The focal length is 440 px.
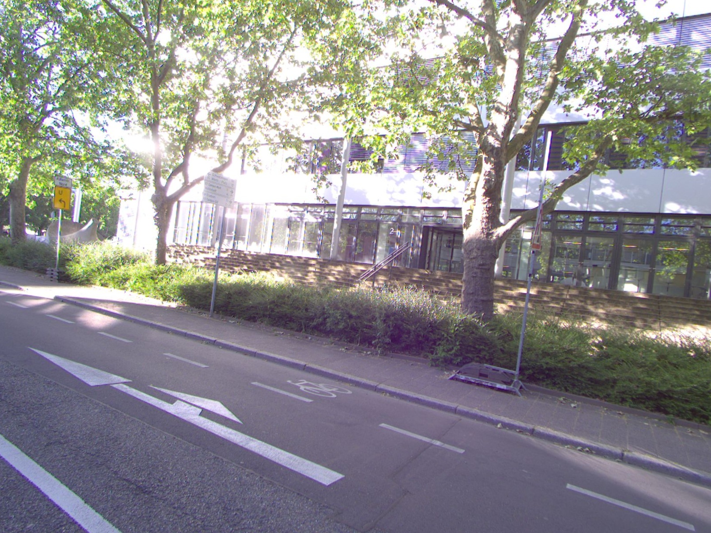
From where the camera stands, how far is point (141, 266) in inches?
550

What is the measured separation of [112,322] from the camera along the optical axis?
9.31 metres

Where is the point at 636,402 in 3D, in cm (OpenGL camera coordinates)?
(433, -203, -685)

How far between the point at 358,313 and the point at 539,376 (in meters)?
3.77

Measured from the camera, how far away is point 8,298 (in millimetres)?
10627

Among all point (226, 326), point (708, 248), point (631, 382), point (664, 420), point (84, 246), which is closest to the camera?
point (664, 420)

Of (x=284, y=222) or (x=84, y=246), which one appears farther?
(x=284, y=222)

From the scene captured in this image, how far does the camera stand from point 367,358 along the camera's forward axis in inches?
335

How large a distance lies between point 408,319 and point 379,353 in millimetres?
895

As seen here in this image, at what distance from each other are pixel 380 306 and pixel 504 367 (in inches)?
108

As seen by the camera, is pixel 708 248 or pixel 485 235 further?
pixel 708 248

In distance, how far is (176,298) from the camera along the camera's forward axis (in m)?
12.3

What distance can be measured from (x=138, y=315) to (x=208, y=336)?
102 inches

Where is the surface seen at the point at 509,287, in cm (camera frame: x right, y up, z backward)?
(540, -71, -1558)

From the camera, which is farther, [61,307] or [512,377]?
[61,307]

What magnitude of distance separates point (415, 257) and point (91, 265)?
573 inches

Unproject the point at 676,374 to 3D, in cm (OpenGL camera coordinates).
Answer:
(510, -166, -710)

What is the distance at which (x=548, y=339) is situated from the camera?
794cm

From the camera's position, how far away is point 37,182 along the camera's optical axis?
20.3 m

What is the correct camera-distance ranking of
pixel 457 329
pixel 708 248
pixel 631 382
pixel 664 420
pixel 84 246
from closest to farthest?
pixel 664 420, pixel 631 382, pixel 457 329, pixel 84 246, pixel 708 248

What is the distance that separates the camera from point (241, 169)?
29.6 meters

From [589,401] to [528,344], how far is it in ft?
4.39

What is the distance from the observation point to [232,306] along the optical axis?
1115cm
